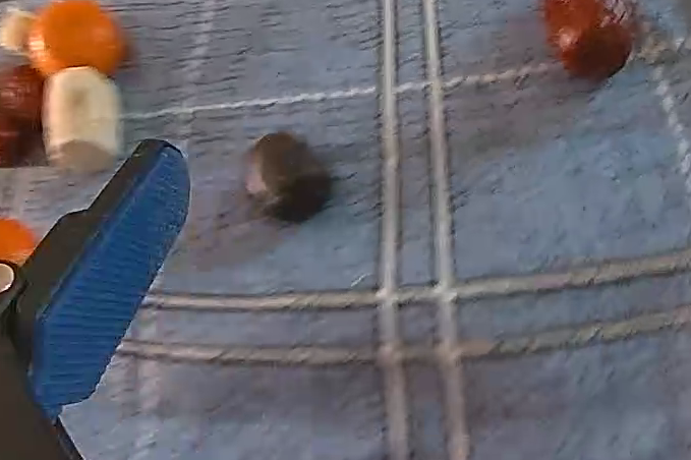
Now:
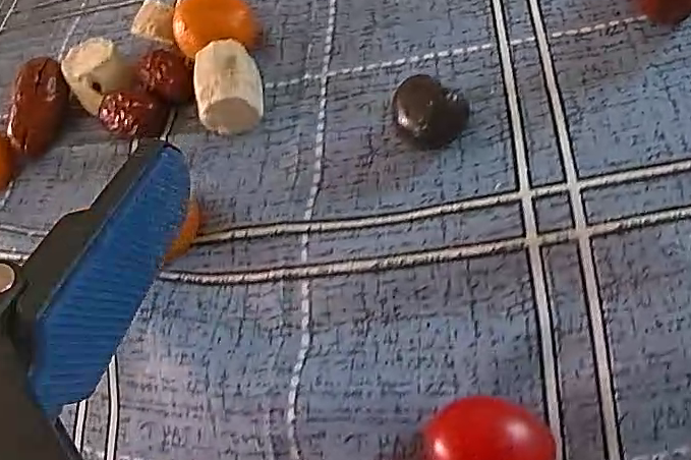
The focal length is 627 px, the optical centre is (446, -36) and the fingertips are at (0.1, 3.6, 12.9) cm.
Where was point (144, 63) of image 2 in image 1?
[8, 82]
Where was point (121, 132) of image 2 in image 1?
out of view
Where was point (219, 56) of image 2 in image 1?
[68, 90]
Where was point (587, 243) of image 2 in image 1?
[455, 364]
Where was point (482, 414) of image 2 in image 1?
out of view
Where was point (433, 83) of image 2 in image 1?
[296, 141]
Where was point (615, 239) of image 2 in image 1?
[488, 363]
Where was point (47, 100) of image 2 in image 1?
out of view
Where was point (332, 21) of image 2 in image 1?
[204, 41]
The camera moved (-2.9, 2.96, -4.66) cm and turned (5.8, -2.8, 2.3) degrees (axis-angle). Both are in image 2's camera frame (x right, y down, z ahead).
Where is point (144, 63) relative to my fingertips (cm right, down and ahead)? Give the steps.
Same point in image 1: (8, 82)
Lens distortion: too large to triangulate
Depth by eye ≈ 24.4 cm
Right of the camera ≈ -13.0 cm
Down from the camera ≈ 4.2 cm
Offset = (right, down, depth) - fingertips = (-13.0, 4.2, 24.4) - (0.1, 3.6, 12.9) = (-13.1, 0.6, 11.5) cm
Between the fingers? no
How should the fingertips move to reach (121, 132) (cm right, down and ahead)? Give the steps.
Same point in image 1: out of view, so can't triangulate
Depth by eye ≈ 22.5 cm
Right of the camera ≈ -13.3 cm
Down from the camera ≈ 6.9 cm
Offset = (right, down, depth) - fingertips = (-13.3, 6.9, 22.5) - (0.1, 3.6, 12.9) = (-13.4, 3.3, 9.6) cm
Between the fingers? no
